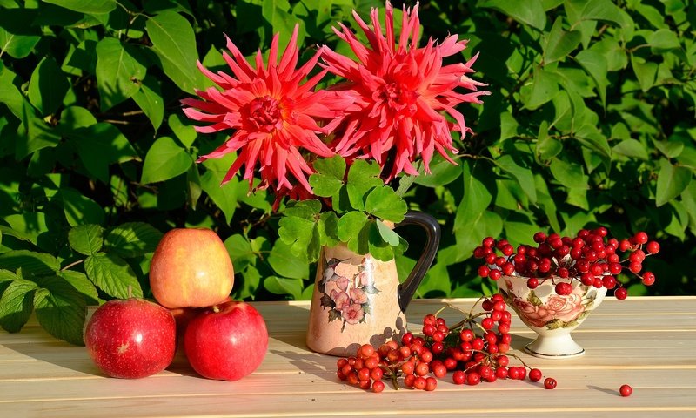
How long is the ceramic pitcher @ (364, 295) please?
~15.3 cm
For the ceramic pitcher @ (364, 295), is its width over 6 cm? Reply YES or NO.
YES
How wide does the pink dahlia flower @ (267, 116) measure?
~13.8 cm
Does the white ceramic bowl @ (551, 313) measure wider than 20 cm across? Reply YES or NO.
NO
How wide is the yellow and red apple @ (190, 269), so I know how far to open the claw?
~7.1 cm
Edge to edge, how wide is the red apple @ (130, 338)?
~7.4 cm
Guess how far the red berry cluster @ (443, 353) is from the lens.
~114.5 cm
